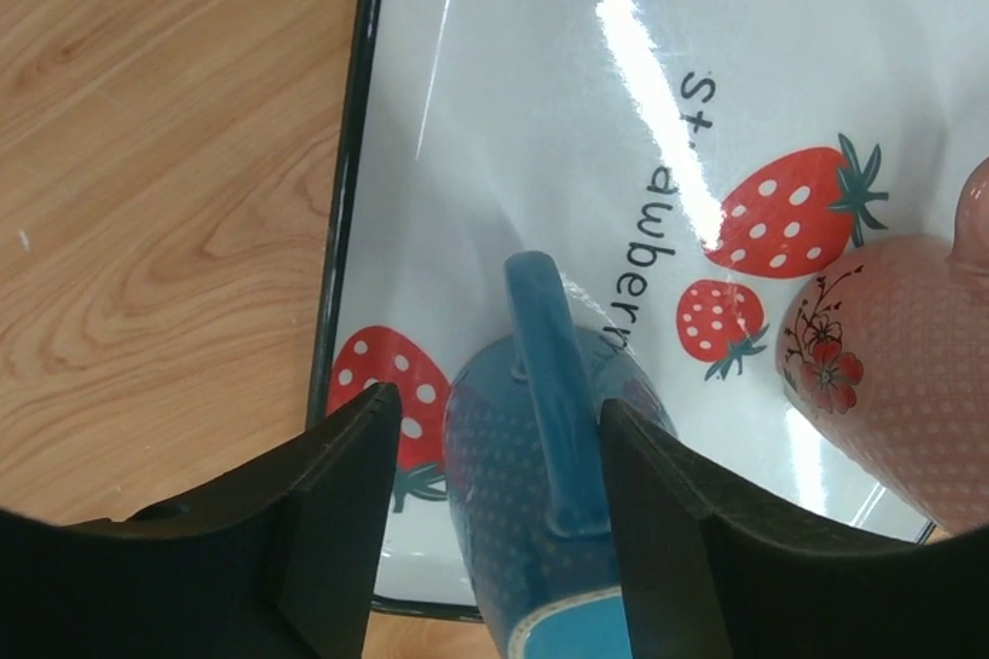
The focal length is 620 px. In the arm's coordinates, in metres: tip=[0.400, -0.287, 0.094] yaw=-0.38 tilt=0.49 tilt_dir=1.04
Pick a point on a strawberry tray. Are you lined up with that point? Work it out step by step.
Strawberry tray: pixel (604, 120)
Spot straight below the gripper: (481, 295)
Error right in the picture ≈ 0.039 m
Error up in the picture ≈ 0.060 m
Picture right, in the arm's axes = (cos(yaw), sin(yaw)) = (cos(-0.38), sin(-0.38)) = (0.929, -0.371)
Picture up, in the arm's axes = (-sin(yaw), cos(yaw)) = (0.371, 0.929)
Move = error right * picture right + error up * picture up = 0.039 * (0.929, -0.371) + 0.060 * (0.371, 0.929) = (0.058, 0.041) m
Goal = tip + move = (0.400, -0.287) + (0.058, 0.041) = (0.458, -0.246) m
Distance to move = sqrt(0.058^2 + 0.041^2) = 0.071 m
Lined up (within 0.02 m)? 0.071 >= 0.02, so no
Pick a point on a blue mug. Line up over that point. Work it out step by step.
Blue mug: pixel (533, 384)
Spot straight below the gripper: (481, 295)
Error right in the picture ≈ 0.011 m
Error up in the picture ≈ -0.001 m
Picture right, in the arm's axes = (cos(yaw), sin(yaw)) = (cos(-0.38), sin(-0.38)) = (0.929, -0.371)
Picture up, in the arm's axes = (-sin(yaw), cos(yaw)) = (0.371, 0.929)
Move = error right * picture right + error up * picture up = 0.011 * (0.929, -0.371) + (-0.001) * (0.371, 0.929) = (0.010, -0.005) m
Goal = tip + move = (0.400, -0.287) + (0.010, -0.005) = (0.410, -0.292) m
Distance to move = sqrt(0.010^2 + (-0.005)^2) = 0.011 m
Already lined up (within 0.02 m)? 0.011 < 0.02, so yes
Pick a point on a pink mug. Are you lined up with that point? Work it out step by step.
Pink mug: pixel (932, 351)
Spot straight below the gripper: (481, 295)
Error right in the picture ≈ 0.128 m
Error up in the picture ≈ 0.001 m
Picture right, in the arm's axes = (cos(yaw), sin(yaw)) = (cos(-0.38), sin(-0.38)) = (0.929, -0.371)
Picture up, in the arm's axes = (-sin(yaw), cos(yaw)) = (0.371, 0.929)
Move = error right * picture right + error up * picture up = 0.128 * (0.929, -0.371) + 0.001 * (0.371, 0.929) = (0.119, -0.047) m
Goal = tip + move = (0.400, -0.287) + (0.119, -0.047) = (0.519, -0.334) m
Distance to move = sqrt(0.119^2 + (-0.047)^2) = 0.128 m
Lined up (within 0.02 m)? 0.128 >= 0.02, so no
